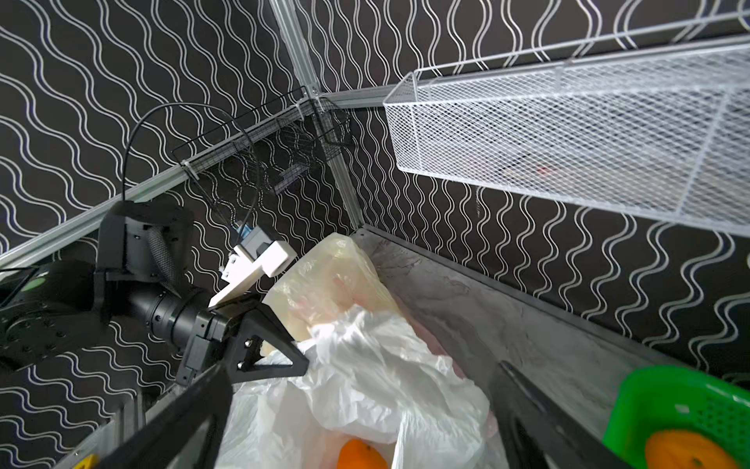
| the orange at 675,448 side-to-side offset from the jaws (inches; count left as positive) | -13.8 |
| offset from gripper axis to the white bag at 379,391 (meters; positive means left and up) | -0.013, -0.148 |
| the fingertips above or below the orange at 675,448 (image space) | above |
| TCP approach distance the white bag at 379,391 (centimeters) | 9.4 |
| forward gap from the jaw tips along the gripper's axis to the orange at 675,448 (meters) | 0.103 |
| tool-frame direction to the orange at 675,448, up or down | down |
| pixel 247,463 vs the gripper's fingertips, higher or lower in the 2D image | lower |
